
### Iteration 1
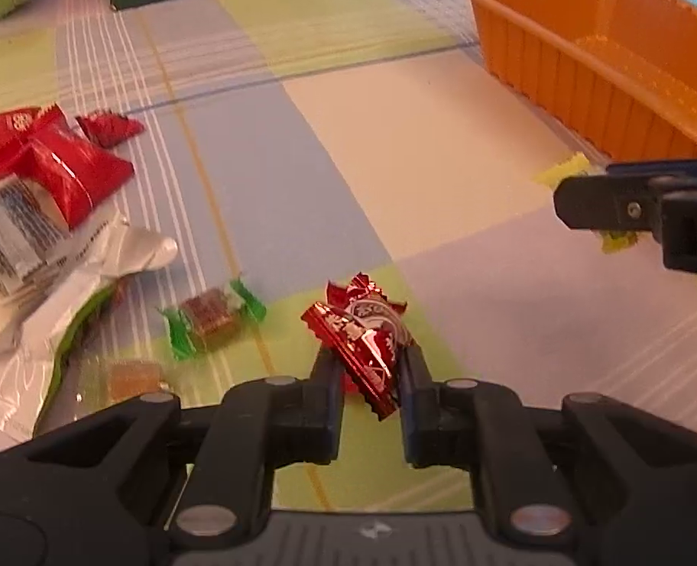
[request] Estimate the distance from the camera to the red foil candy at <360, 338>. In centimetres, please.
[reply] 14.2 centimetres.
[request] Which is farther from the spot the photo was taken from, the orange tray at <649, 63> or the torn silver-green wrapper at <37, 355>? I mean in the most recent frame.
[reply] The orange tray.
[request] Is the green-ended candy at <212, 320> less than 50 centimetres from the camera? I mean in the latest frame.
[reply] Yes.

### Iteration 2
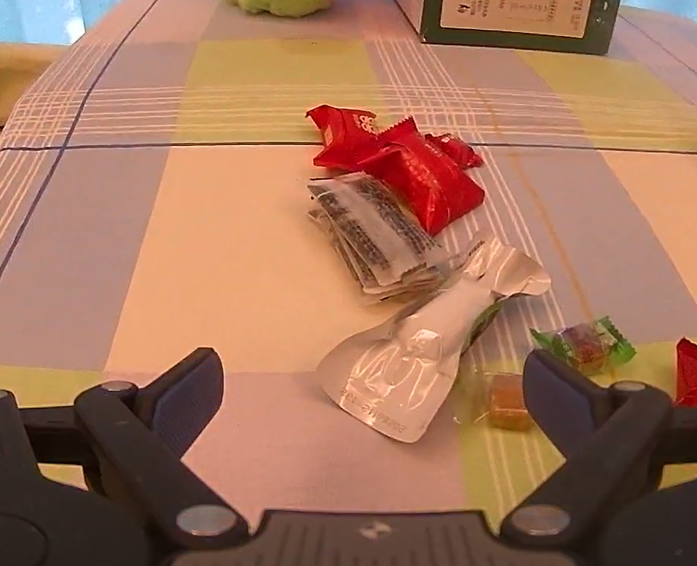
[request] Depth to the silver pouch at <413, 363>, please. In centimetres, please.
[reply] 21.6 centimetres.

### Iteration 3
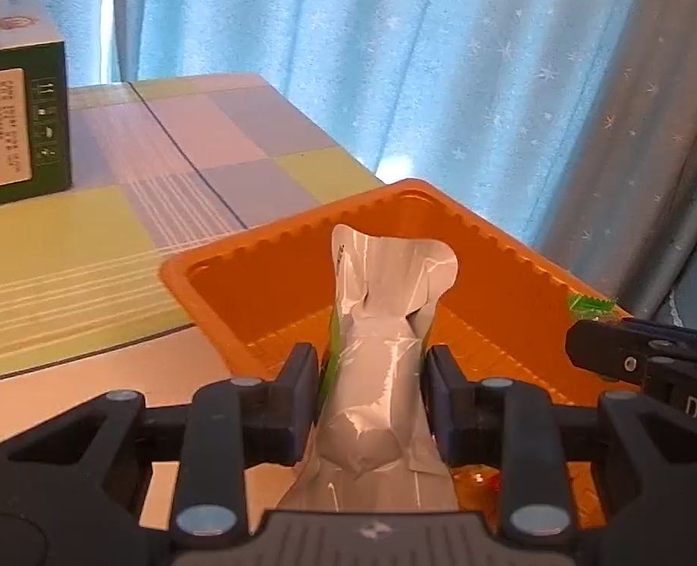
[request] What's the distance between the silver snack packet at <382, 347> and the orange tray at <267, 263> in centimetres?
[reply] 19.6 centimetres.
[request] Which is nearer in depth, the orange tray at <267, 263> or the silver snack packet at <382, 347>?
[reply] The silver snack packet.
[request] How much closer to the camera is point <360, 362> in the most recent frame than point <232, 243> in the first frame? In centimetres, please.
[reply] 12.3 centimetres.

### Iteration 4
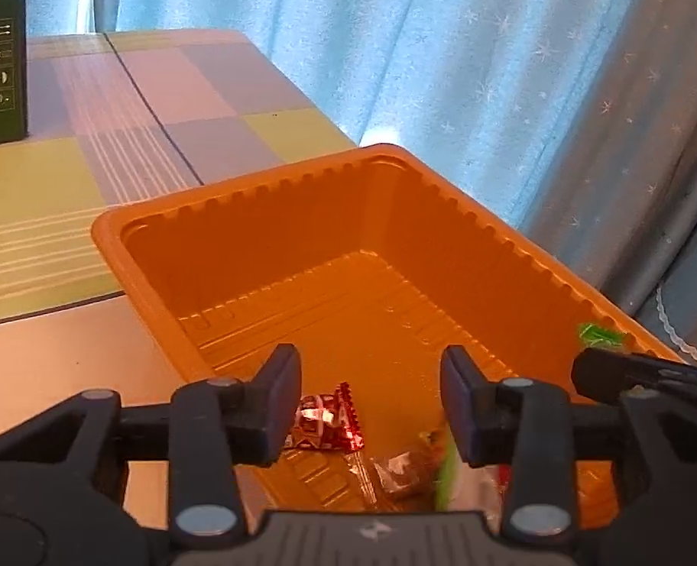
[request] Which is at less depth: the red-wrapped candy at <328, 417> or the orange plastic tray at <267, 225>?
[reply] The red-wrapped candy.
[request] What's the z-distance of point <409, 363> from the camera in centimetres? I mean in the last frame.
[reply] 32.0 centimetres.
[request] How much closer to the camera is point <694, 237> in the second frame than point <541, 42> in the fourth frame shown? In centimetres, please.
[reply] 47.2 centimetres.
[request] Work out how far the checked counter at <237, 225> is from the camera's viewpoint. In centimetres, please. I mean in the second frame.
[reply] 29.6 centimetres.
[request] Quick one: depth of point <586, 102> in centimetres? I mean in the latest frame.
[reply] 95.2 centimetres.
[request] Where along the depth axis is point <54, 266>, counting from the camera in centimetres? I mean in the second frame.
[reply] 26.5 centimetres.
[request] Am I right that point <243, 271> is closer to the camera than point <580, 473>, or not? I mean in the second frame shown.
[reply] No.
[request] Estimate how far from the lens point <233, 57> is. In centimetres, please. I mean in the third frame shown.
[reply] 72.0 centimetres.
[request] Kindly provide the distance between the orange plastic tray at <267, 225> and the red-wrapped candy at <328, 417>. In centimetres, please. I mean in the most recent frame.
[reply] 11.6 centimetres.
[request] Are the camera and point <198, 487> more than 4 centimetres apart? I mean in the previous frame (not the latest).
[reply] Yes.
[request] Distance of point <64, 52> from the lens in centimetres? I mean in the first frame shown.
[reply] 37.9 centimetres.
